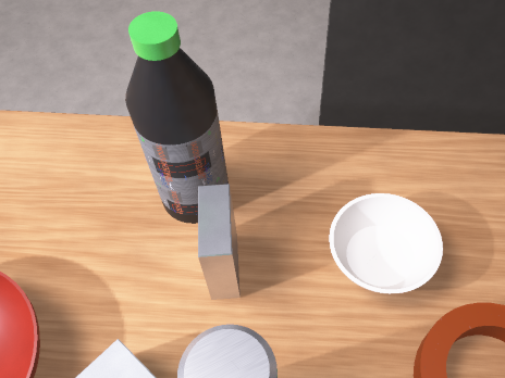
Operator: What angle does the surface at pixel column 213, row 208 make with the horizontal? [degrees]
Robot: 0
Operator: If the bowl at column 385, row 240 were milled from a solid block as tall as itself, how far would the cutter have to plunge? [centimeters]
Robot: 3
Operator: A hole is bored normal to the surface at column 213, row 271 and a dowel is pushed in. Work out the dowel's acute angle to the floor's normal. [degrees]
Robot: 90
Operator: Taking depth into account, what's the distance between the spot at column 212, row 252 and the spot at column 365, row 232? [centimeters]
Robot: 15
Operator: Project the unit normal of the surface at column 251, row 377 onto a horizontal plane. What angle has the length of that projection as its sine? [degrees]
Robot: 0
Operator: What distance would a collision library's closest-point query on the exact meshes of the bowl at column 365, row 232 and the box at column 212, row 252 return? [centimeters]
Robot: 8
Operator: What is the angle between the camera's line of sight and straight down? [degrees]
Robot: 34
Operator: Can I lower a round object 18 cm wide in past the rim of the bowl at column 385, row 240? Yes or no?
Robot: No
